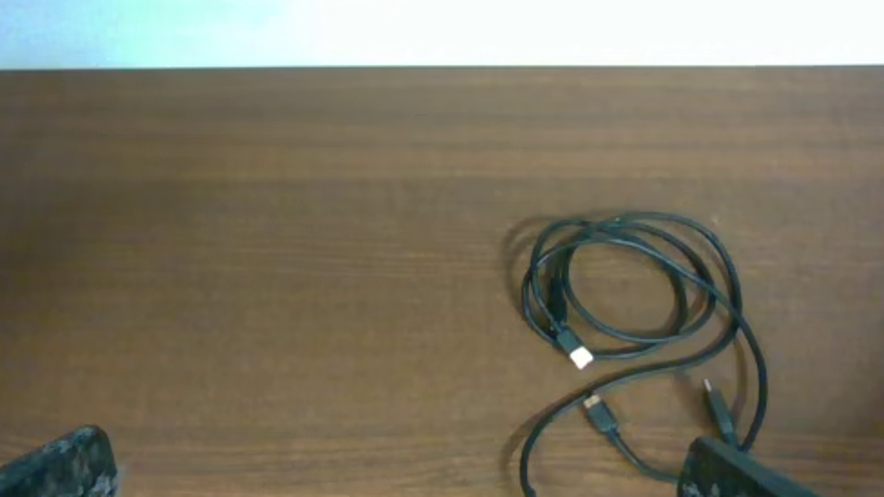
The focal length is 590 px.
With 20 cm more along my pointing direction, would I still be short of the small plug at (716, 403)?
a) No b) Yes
b) Yes
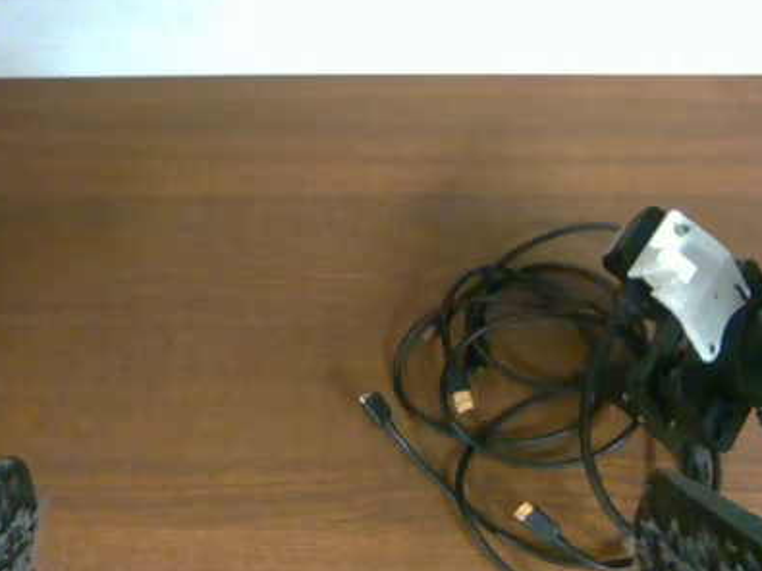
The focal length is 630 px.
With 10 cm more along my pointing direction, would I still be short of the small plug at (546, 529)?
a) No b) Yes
b) Yes
